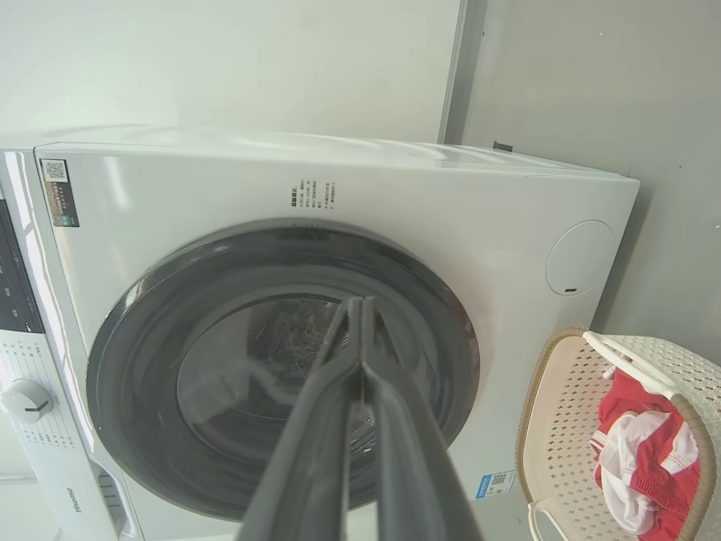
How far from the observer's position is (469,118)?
1.089 metres

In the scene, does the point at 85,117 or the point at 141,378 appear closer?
the point at 141,378

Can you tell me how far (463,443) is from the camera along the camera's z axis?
0.602 meters

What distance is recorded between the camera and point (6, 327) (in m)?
0.463

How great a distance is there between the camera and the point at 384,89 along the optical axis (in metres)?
1.053

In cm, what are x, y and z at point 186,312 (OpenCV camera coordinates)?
(-20.2, 4.9, 43.3)

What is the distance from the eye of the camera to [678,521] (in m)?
0.353

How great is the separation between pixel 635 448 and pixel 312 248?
0.454 m

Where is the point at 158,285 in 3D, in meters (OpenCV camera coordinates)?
(-0.216, 0.017, 0.402)

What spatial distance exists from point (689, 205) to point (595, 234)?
0.108 metres

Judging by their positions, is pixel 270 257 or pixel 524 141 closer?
pixel 270 257

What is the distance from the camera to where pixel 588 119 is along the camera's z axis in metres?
0.613

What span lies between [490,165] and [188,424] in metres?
0.536

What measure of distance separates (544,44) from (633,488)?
795mm

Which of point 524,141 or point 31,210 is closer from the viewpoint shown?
point 31,210

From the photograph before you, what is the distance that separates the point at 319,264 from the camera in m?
0.434

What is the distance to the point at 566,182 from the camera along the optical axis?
0.459m

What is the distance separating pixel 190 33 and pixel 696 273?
1128 millimetres

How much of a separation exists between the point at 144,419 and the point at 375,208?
15.64 inches

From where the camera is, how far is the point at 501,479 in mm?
656

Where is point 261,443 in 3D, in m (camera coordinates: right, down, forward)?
(-0.157, 0.274, 0.567)

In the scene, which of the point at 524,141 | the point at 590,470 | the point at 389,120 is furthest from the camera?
the point at 389,120

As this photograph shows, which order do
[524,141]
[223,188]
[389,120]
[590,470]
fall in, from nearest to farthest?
1. [223,188]
2. [590,470]
3. [524,141]
4. [389,120]
